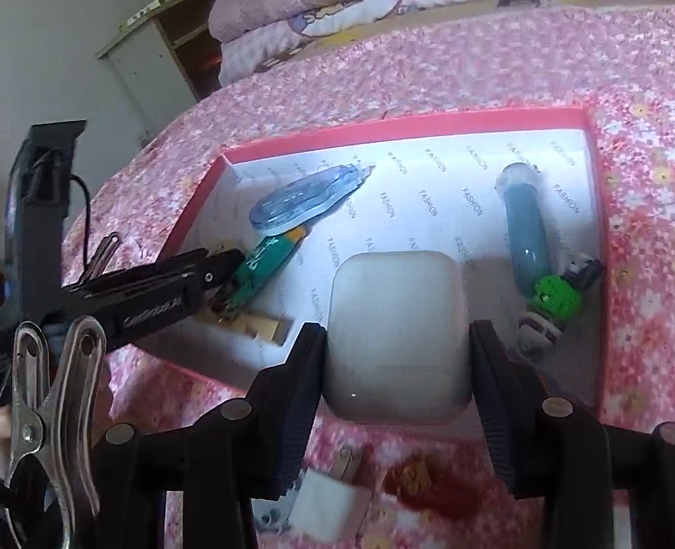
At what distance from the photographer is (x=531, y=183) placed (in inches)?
7.08

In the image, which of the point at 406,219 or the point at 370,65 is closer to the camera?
the point at 406,219

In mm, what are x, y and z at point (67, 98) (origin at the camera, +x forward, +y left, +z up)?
(1196, 1080, 622)

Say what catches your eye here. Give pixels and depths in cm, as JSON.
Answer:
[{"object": "red trinket", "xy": [431, 483], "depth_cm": 14.6}, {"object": "green-headed toy", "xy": [556, 297], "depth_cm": 14.4}, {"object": "blue tube", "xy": [526, 227], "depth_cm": 16.5}, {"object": "white earbud case", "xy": [399, 332], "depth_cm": 11.0}]

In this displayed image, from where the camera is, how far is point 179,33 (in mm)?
1236

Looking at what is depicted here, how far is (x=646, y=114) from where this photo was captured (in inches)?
7.31

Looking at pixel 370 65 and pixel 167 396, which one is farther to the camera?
pixel 370 65

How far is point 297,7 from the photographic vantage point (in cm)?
69.5

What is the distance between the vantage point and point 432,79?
0.360 metres

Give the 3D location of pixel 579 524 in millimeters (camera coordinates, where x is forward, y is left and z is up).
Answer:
(46, -35, -41)

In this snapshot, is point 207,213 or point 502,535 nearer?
point 502,535

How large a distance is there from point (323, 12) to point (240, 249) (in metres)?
0.653

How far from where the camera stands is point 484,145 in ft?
0.732

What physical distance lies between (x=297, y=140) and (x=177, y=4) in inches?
54.94

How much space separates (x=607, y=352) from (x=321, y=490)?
12.5 cm

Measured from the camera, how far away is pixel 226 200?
0.328 metres

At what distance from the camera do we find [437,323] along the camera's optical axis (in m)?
0.108

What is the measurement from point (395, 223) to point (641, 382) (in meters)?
0.158
